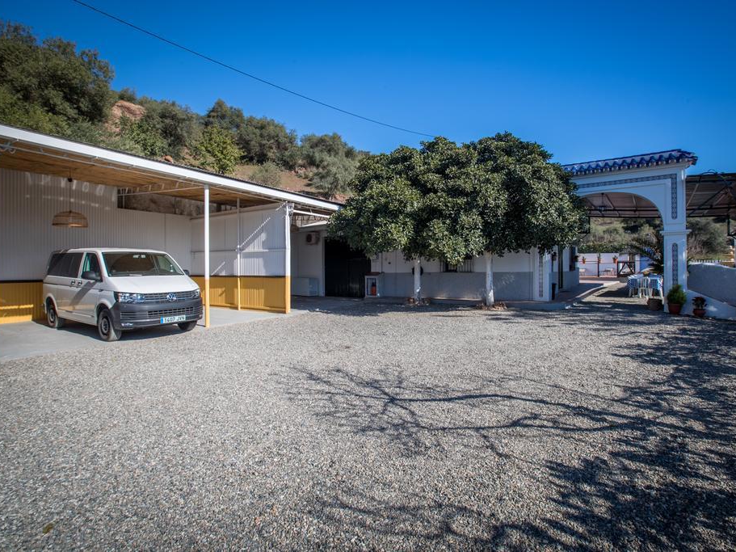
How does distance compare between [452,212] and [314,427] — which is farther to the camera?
[452,212]

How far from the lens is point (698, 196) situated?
14.2m

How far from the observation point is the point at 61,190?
11.7 m

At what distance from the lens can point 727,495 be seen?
264cm

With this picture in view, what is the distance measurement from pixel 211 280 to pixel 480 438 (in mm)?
13187

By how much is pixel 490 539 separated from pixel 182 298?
802 centimetres

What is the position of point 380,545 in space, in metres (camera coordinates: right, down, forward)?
(0.08, 1.52, 2.26)

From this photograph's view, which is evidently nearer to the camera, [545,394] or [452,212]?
[545,394]

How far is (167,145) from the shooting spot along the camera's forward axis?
30929mm

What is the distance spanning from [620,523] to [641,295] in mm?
16673

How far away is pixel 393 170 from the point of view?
1198 cm

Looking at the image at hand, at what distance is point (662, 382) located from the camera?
507 cm

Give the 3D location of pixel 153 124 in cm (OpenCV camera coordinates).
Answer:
(-1782, -1269, 3396)

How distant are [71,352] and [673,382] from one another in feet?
30.9

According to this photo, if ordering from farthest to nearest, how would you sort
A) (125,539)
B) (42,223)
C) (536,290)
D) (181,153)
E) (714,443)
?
(181,153) > (536,290) > (42,223) > (714,443) > (125,539)

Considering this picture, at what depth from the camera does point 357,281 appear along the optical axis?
17504 millimetres

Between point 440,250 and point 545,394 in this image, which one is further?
point 440,250

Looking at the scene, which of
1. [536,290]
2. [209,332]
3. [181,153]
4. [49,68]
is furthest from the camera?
[181,153]

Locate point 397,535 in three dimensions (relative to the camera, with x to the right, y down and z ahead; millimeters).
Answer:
(178, 1515, 2336)

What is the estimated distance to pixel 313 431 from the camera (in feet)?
12.5

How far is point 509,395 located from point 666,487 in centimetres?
195

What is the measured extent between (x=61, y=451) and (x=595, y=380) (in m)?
5.88

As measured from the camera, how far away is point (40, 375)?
5.81 metres
